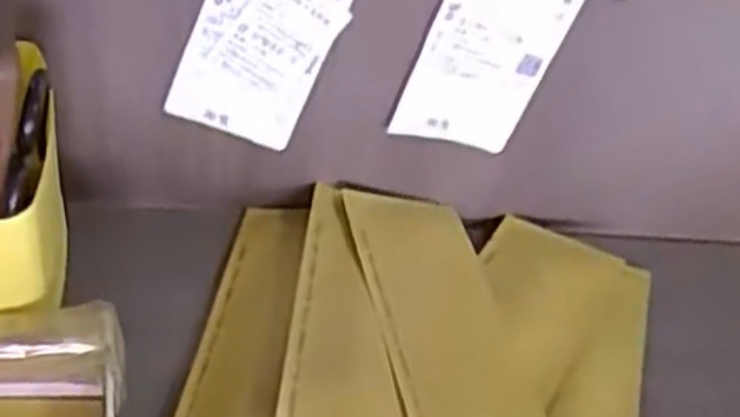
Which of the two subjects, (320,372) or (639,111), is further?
(639,111)

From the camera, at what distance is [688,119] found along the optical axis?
0.594 m

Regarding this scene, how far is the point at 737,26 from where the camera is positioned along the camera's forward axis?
55.5cm

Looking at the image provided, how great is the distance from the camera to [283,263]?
0.581m

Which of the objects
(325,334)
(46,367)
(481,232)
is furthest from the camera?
(481,232)

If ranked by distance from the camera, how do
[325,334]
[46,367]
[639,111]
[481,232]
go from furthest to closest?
[481,232]
[639,111]
[325,334]
[46,367]

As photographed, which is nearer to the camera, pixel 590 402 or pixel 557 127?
pixel 590 402

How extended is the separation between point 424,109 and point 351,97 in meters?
0.046

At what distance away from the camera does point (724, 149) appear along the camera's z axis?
61.3 cm

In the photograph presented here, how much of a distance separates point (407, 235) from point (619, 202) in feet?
0.457

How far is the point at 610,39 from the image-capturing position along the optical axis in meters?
0.561

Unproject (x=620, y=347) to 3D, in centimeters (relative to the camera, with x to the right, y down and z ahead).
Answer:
(14.2, 7.9, 57.8)

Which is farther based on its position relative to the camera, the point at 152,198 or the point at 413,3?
the point at 152,198

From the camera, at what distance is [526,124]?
0.602m

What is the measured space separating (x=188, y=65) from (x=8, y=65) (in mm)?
157

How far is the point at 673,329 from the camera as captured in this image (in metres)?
0.611

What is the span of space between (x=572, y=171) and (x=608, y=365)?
126 millimetres

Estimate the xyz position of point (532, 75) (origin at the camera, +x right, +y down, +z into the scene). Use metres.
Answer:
(0.093, -0.077, 0.579)

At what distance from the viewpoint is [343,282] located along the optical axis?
0.569m

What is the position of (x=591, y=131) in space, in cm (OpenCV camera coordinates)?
(13.2, -4.6, 60.2)

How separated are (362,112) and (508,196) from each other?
11.9 centimetres

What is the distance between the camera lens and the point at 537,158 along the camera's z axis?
61.7 centimetres

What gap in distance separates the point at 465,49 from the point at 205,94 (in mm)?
151
